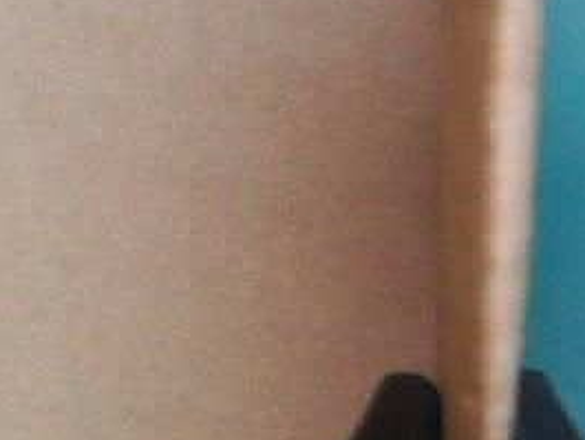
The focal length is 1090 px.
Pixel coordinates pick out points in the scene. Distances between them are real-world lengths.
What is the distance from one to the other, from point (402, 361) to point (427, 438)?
8.3 cm

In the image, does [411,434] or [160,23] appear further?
[160,23]

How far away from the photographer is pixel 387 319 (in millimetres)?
183

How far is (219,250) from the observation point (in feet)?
0.610

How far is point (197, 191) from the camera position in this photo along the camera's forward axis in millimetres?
184

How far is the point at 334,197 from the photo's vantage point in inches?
7.08

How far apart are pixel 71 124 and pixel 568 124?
81mm

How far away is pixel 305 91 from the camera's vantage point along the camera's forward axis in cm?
17.6

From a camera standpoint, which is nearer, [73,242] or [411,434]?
[411,434]

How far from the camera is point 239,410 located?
0.193m

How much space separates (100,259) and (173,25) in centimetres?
4.2

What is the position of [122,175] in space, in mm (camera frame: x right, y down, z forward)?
(-28, -7, 186)

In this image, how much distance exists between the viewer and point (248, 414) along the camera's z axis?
193 millimetres

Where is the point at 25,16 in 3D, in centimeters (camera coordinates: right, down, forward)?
(-4.2, -3.3, 18.2)

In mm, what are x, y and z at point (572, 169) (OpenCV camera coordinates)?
(44, -8, 170)

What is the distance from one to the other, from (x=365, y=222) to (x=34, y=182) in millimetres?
55

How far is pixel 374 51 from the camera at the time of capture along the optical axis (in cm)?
17.2

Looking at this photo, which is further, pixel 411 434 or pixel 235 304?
pixel 235 304

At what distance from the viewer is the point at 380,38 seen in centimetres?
17.1

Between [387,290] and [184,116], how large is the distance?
0.144 ft

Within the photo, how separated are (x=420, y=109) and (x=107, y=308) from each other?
6.4 centimetres
